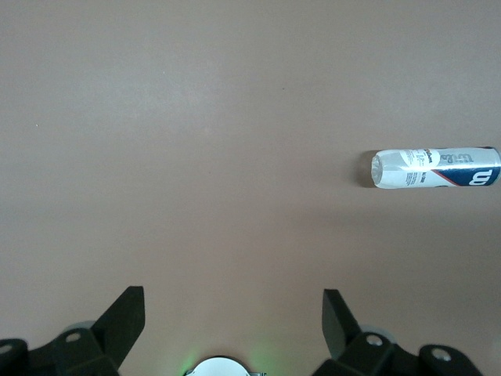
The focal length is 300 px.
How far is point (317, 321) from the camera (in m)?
0.69
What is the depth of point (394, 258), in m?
0.66
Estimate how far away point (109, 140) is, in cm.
62.0
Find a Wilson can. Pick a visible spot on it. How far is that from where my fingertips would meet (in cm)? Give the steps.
Where the fingertips would meet: pixel (233, 306), depth ≈ 16.4 cm
Wilson can: pixel (462, 166), depth ≈ 54.0 cm
Ahead = object depth - fingertip depth = 54.0 - 16.4 = 37.6 cm
Right of the fingertips ≈ 38.6 cm
Down from the fingertips ≈ -10.7 cm
Straight-line distance = sqrt(ahead^2 + right^2 + down^2) = sqrt(37.6^2 + 38.6^2 + (-10.7)^2) = 54.9 cm
